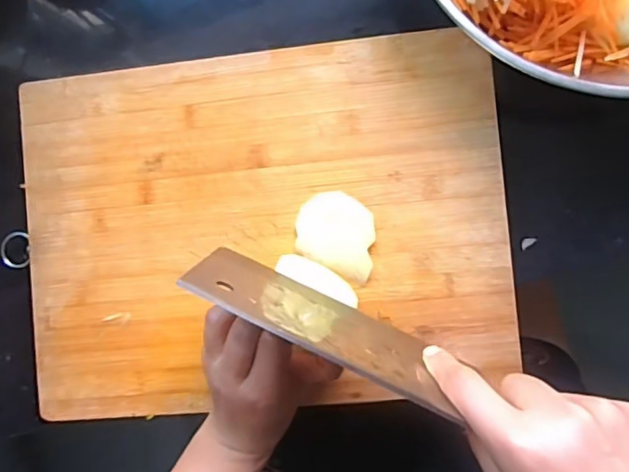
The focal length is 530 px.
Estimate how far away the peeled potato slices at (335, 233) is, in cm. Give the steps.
Opposite edges: (344, 193), (344, 279)
Physical size ~ 6.5 cm
Apparent size = 279 - 193 = 86 px
Distance = focal length * physical size / apparent size = 530 * 6.5 / 86 = 40.1 cm
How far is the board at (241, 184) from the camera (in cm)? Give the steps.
Opposite edges: (29, 254), (504, 199)
Physical size ~ 37.0 cm
Apparent size = sqrt((504 - 29)**2 + (254 - 199)**2) = 478 px
Distance = focal length * physical size / apparent size = 530 * 37.0 / 478 = 41.0 cm
